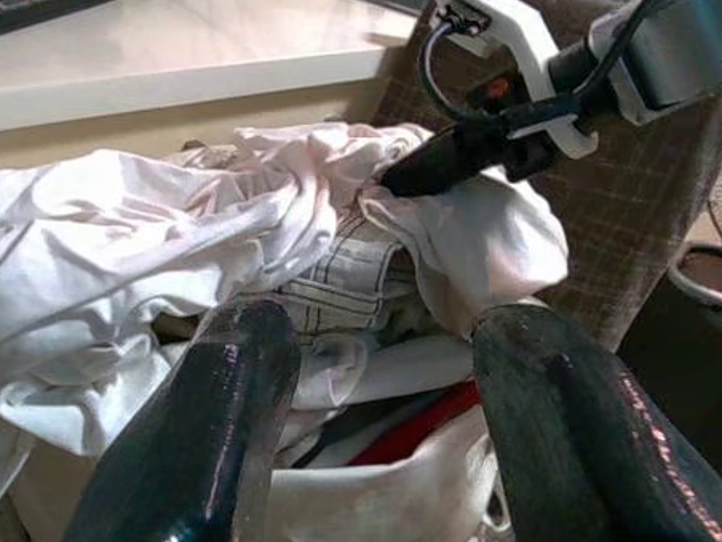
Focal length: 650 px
[INFO] pixel (599, 386) camera distance: 7.1 centimeters.
[INFO] pixel (548, 50) range from camera: 36.0 centimeters.
[INFO] pixel (492, 283) depth value: 36.6 centimeters.
[INFO] pixel (352, 72) distance from lens: 72.4 centimeters.
[INFO] pixel (646, 144) camera distance: 54.0 centimeters.
[INFO] true distance pixel (646, 144) to pixel (599, 386): 52.4 centimeters.
[INFO] viewer distance to pixel (502, 328): 9.3 centimeters.
[INFO] estimated 3D distance, pixel (492, 283) to pixel (352, 72): 43.3 centimeters.
